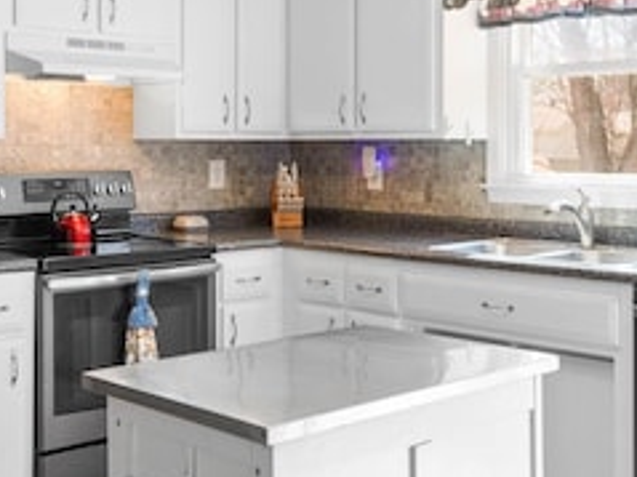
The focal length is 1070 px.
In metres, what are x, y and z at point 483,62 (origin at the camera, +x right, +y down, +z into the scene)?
(0.68, -0.73, 4.41)

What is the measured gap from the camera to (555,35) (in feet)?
13.9

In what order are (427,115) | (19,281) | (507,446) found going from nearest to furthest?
(507,446) < (19,281) < (427,115)

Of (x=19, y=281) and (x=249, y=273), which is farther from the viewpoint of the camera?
(x=249, y=273)

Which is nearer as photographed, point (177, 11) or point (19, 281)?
point (19, 281)

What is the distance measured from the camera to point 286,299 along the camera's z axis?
4440mm

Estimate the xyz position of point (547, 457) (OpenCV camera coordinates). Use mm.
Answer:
(746, 706, 3614)

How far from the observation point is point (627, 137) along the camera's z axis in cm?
408

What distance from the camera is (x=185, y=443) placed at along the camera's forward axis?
6.14 ft

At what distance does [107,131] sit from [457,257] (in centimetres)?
166

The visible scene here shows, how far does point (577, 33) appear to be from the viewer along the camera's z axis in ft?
13.6

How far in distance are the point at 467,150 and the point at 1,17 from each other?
6.48ft

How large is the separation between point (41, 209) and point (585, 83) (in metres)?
2.19

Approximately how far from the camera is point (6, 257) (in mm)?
3712

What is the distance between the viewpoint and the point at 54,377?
3725 mm

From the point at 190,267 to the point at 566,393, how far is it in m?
1.42

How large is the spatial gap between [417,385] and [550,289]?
1.67 meters

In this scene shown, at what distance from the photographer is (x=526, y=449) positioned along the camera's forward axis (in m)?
2.18

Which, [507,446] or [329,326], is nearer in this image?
[507,446]

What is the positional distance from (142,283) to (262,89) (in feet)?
5.65

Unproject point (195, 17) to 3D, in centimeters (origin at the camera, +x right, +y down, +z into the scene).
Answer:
(-52, -94, 447)

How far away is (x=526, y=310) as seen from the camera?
3585 mm

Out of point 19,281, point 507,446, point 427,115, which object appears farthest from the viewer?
point 427,115
